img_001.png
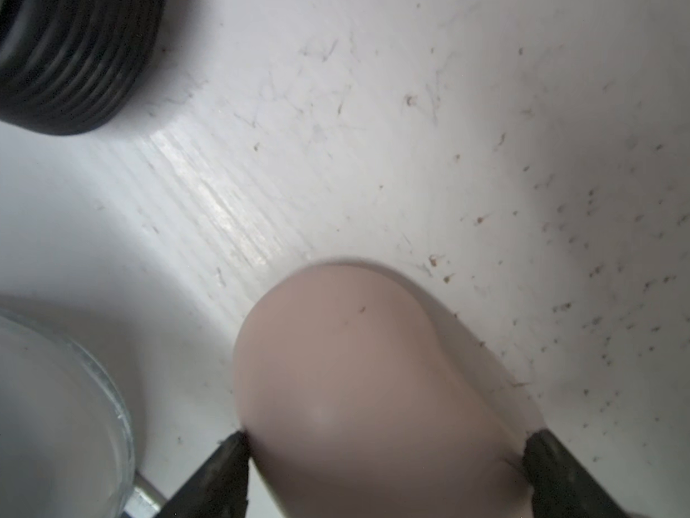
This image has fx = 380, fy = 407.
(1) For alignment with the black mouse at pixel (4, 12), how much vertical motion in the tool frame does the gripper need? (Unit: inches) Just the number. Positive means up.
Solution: +3.6
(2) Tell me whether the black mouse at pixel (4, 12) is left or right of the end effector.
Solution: left
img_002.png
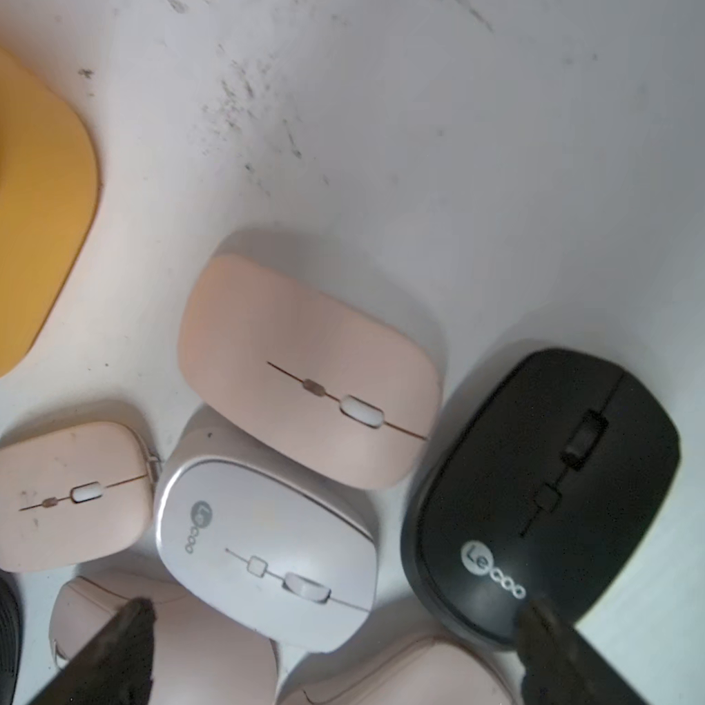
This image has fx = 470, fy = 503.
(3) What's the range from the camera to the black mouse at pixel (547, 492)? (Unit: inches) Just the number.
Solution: 5.3
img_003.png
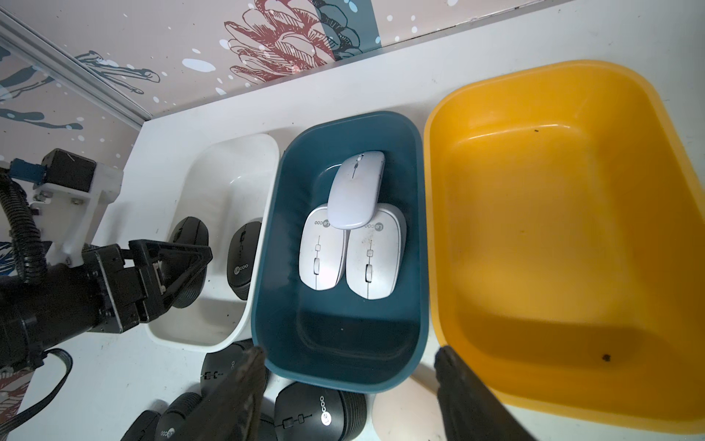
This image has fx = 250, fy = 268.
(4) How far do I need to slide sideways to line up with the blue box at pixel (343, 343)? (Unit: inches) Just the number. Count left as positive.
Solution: +0.4
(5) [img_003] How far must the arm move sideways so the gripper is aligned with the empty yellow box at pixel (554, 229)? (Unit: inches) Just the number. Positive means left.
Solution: -7.4
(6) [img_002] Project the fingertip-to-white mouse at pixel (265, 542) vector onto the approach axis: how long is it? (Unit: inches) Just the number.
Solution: 2.4
